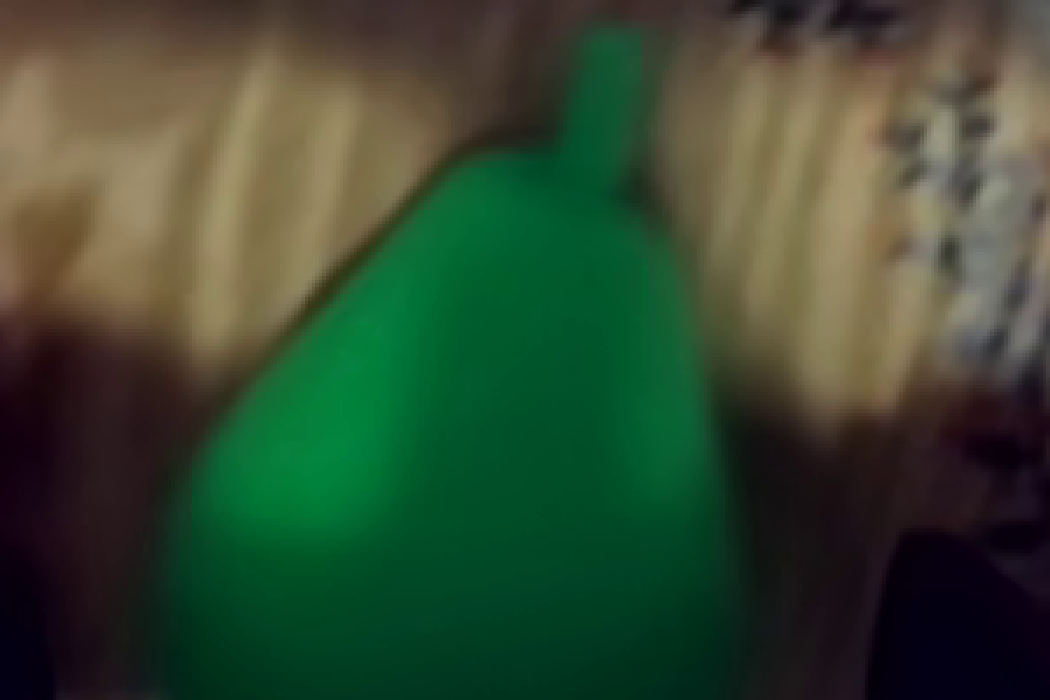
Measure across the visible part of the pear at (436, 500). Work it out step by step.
Actual size ≈ 5.8 cm
Edge pixels: (159, 556), (722, 444)
Apparent size = √((722 − 159)² + (556 − 444)²) = 574 px
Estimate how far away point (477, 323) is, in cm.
13.1
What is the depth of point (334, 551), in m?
0.125
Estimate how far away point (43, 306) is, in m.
0.177
